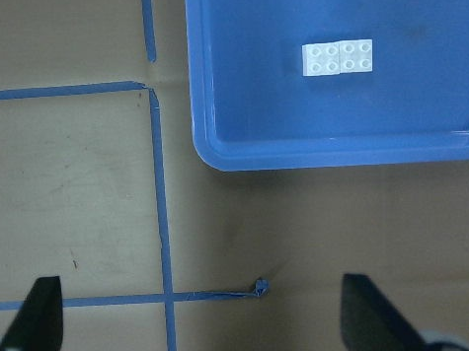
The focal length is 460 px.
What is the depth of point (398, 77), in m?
0.477
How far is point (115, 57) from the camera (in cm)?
48.9
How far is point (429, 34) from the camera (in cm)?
47.1
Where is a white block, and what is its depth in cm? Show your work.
Position in the image: (355, 52)
Edges: (339, 56), (371, 55)
Apparent span = √((371 − 339)² + (56 − 55)²) = 32 px
Real span ≈ 3.2 cm
Depth = focal length × real span / apparent span = 460 × 3.2 / 32 = 46.0 cm
